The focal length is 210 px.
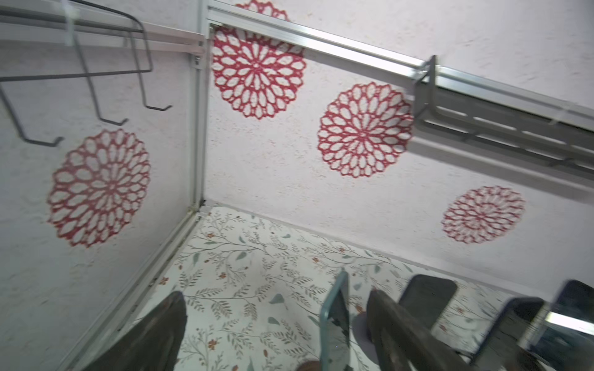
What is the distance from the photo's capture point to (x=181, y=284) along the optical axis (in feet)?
1.270

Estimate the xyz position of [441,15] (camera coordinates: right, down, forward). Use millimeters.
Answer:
(288, -280, 369)

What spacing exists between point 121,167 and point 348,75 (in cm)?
44.8

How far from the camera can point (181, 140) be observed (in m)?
0.481

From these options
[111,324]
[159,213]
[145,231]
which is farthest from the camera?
[159,213]

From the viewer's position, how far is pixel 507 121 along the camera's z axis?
1.190 ft

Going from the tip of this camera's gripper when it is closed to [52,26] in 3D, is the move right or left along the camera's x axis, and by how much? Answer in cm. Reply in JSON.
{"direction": "left", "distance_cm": 19.4}

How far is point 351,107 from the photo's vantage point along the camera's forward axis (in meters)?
0.459

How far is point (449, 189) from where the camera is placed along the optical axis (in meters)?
0.513

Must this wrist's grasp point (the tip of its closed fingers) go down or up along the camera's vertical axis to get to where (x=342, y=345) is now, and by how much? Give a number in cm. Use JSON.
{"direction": "down", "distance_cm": 12.9}

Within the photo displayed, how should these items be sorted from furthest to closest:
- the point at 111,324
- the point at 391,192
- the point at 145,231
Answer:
the point at 391,192 > the point at 145,231 > the point at 111,324

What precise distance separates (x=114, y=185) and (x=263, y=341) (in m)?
0.335

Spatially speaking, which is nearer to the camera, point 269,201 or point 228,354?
point 228,354

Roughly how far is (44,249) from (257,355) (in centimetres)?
31.4

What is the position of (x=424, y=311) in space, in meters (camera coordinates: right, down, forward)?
(0.216, 0.177, 0.308)

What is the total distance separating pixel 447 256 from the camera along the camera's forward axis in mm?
602

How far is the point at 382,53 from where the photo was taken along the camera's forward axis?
388 millimetres

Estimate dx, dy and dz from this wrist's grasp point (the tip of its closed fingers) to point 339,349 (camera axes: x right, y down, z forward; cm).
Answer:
(7.0, 12.7, 14.4)

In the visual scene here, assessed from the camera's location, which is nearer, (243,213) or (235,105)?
(235,105)

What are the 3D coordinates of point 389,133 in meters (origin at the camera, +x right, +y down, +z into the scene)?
(0.253, -0.108, 0.473)

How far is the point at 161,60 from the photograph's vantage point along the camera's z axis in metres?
0.352

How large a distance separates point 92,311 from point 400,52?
70.0 cm

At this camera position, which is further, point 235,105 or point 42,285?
point 235,105

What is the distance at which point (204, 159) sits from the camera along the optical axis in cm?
56.1

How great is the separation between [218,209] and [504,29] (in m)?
0.680

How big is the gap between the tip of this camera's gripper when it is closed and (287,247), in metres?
0.437

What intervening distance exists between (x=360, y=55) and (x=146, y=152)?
433mm
